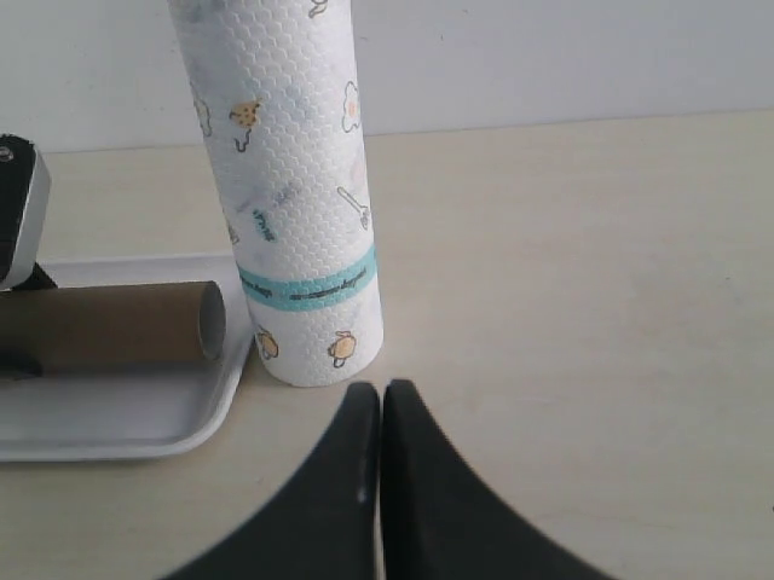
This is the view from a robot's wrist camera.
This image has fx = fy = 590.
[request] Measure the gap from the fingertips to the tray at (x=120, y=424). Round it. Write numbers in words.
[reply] Twenty-nine centimetres
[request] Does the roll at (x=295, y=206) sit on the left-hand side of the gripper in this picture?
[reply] Yes
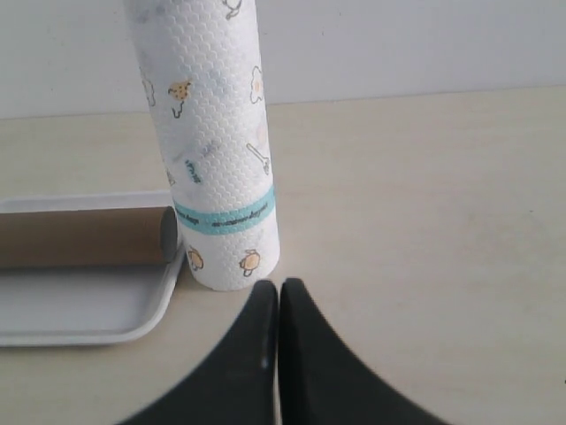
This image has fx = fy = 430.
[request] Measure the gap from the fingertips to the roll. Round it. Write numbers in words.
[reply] Nineteen centimetres
